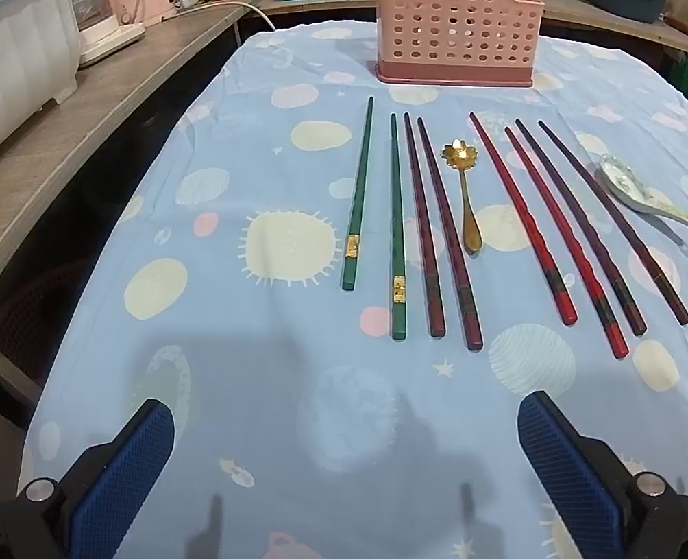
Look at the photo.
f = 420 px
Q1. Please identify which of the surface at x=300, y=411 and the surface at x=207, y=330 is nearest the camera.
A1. surface at x=300, y=411

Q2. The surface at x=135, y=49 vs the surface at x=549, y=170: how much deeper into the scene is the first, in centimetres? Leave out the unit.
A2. 22.1

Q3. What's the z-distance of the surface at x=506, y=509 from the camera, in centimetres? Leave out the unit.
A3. 15.9

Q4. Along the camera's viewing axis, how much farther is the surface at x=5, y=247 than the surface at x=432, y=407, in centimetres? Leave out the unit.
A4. 4.5

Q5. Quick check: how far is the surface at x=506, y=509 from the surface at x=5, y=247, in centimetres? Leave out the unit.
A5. 35.9

